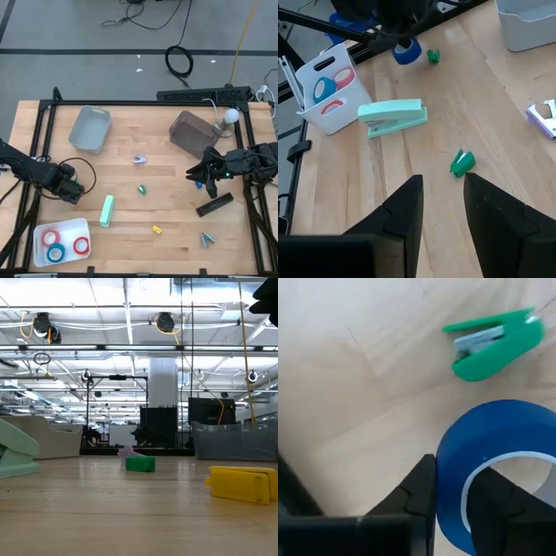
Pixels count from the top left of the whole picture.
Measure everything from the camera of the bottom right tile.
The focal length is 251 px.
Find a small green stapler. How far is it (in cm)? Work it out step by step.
Pixel: (496, 333)
Endpoints: (457, 354), (543, 335)
Size in pixels = sqrt((543 - 457)^2 + (354 - 335)^2) = 88 px
Physical size ≈ 3.5 cm
Distance from the camera = focal length * physical size / size in pixels = 251 * 3.5 / 88 = 10.0 cm
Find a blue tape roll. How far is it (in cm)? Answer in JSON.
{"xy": [523, 475], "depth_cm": 14.0}
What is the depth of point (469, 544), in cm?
9.6
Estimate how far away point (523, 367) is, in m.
0.12
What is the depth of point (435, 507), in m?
0.08
